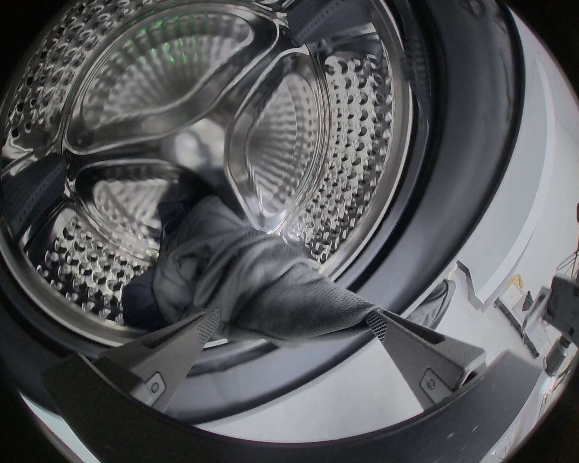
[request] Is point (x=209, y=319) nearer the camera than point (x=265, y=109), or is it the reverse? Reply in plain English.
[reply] Between point (x=209, y=319) and point (x=265, y=109), the one more in the foreground is point (x=209, y=319).
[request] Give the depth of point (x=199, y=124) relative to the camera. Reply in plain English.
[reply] Measured from the camera, point (x=199, y=124) is 181 mm away.
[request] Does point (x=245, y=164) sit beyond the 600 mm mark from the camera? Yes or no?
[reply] No.
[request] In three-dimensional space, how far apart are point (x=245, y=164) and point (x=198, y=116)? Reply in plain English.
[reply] The distance from point (x=245, y=164) to point (x=198, y=116) is 109 mm.
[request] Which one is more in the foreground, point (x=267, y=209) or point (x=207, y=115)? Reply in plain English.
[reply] Of point (x=267, y=209) and point (x=207, y=115), nearest the camera position is point (x=207, y=115).
